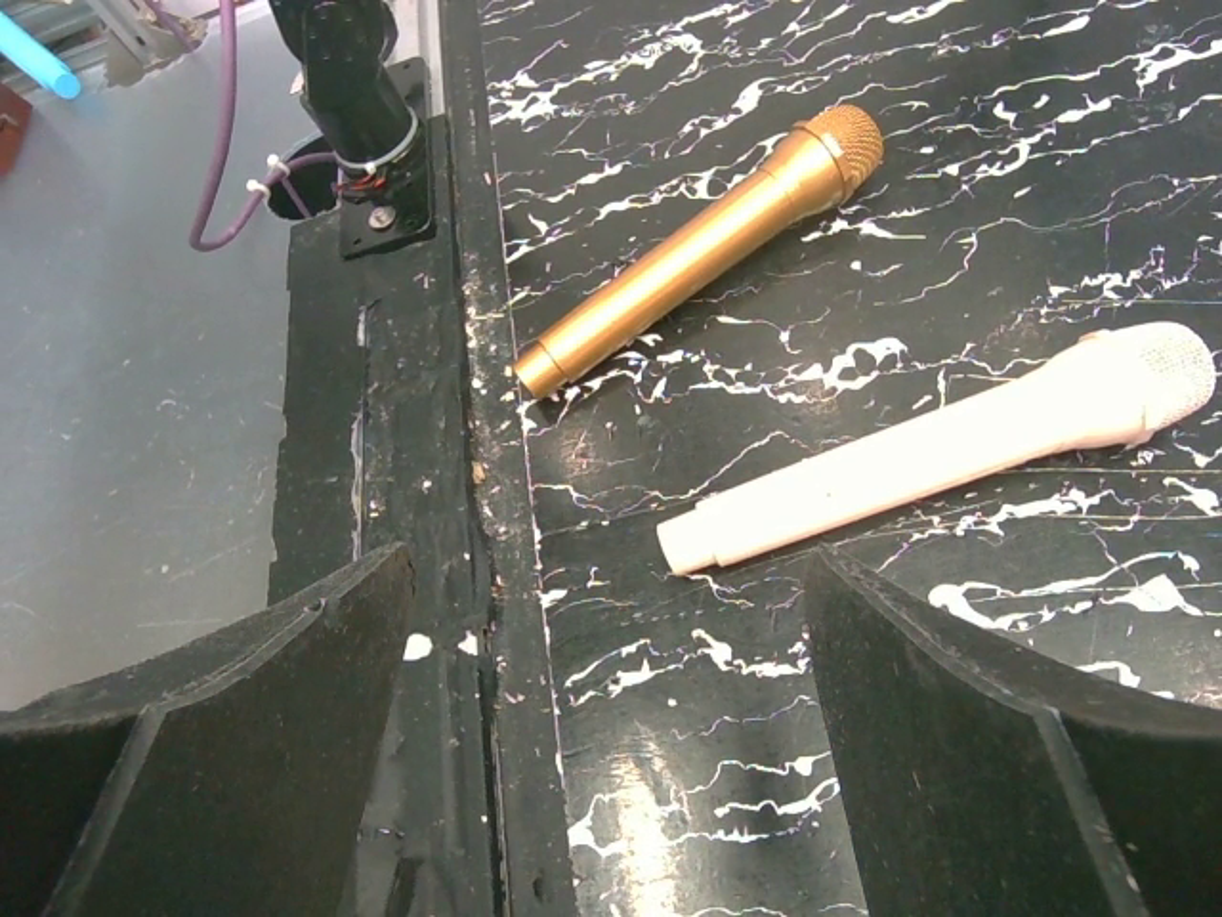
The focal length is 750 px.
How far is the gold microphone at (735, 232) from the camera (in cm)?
39.8
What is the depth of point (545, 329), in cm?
44.0
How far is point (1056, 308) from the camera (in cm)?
36.2
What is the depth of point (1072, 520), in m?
0.32
